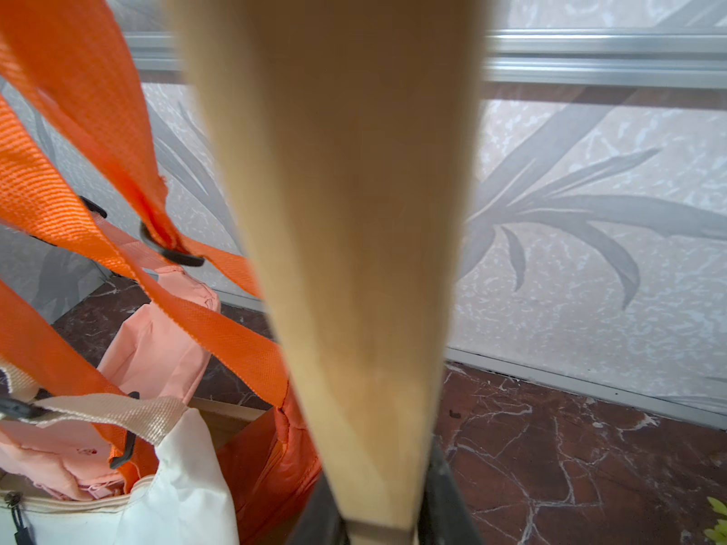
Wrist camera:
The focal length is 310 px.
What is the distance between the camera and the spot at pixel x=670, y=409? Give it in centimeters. In this image, the depth of the spot at pixel x=670, y=409 is roughly 40 cm.
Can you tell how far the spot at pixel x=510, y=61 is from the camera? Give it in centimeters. The distance from the camera to the spot at pixel x=510, y=61 is 24 cm.
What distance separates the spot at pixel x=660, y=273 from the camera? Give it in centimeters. By my estimate, the spot at pixel x=660, y=273 is 32 cm from the camera.
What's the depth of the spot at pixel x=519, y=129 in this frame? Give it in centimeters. From the viewpoint of this photo, the spot at pixel x=519, y=129 is 29 cm away.
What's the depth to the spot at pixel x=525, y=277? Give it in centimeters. In this image, the depth of the spot at pixel x=525, y=277 is roughly 39 cm.
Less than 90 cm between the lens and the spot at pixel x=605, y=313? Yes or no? Yes
